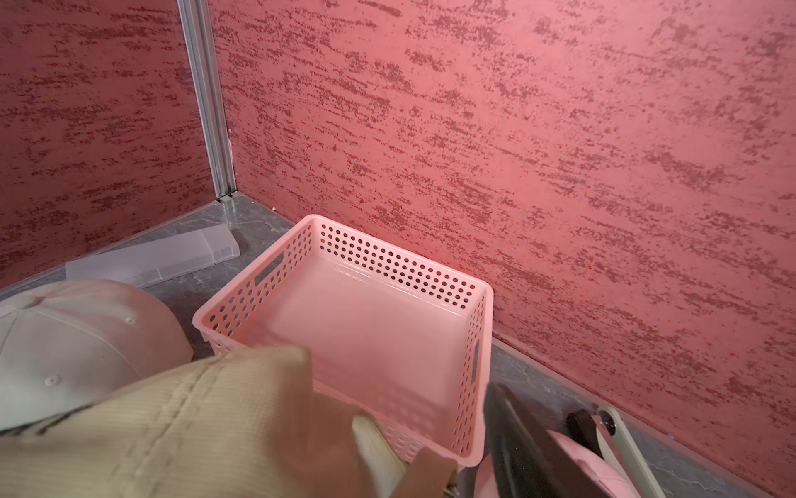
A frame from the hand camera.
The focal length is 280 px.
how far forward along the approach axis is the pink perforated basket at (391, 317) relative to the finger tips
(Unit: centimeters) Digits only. 30.3
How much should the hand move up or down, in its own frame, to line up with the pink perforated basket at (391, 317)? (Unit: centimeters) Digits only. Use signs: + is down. 22.2
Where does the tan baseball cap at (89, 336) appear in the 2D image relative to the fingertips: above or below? above
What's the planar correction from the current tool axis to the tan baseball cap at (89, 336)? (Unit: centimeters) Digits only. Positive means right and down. (-27.9, 9.6)
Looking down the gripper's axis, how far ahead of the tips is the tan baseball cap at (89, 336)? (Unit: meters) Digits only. 0.127
